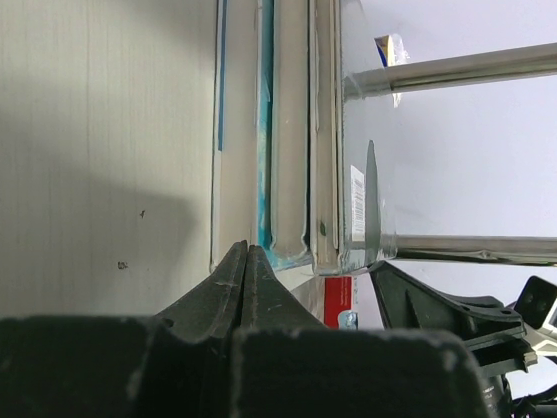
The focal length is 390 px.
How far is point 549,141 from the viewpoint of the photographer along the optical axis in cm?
58.1

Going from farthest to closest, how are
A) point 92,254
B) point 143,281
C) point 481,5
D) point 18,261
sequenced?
point 481,5 > point 143,281 > point 92,254 > point 18,261

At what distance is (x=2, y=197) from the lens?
9.5 cm

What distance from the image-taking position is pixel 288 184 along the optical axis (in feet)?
0.576

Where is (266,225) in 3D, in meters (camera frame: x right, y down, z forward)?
(-0.006, 0.008, 0.180)

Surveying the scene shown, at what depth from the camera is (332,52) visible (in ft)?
0.559

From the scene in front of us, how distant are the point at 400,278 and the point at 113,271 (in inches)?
10.00

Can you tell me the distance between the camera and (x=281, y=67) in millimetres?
182

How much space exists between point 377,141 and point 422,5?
0.494 meters

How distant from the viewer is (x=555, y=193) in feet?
1.919

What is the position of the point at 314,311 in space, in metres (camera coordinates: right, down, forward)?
(0.051, 0.145, 0.555)

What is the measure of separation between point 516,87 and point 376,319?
16.93 inches

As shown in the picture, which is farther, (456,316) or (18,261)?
(456,316)

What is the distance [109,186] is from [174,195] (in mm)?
35

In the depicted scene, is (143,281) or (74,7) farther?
(143,281)

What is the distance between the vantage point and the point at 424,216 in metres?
0.654

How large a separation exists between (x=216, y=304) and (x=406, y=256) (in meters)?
0.311

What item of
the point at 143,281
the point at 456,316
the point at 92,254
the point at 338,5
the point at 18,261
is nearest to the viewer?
the point at 18,261

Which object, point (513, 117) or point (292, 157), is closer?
point (292, 157)

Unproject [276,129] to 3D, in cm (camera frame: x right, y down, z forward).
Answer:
(-0.1, -3.7, 18.1)

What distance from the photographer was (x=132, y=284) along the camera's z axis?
0.449 feet

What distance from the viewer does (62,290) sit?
0.363 feet

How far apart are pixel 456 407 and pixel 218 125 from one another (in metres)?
0.172
